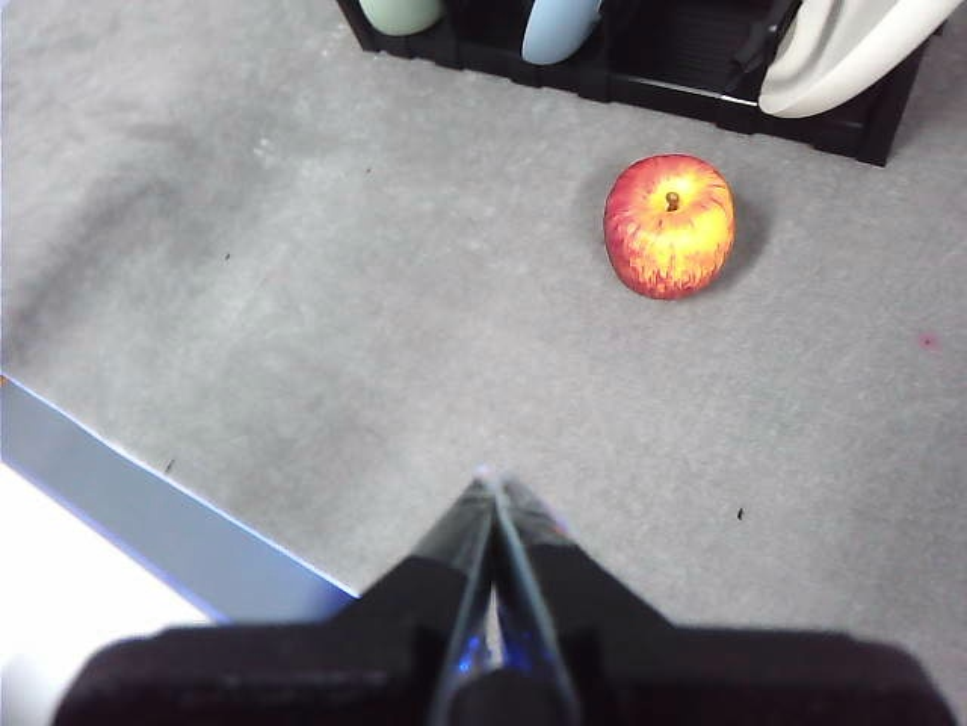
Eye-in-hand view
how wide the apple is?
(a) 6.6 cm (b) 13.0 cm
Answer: a
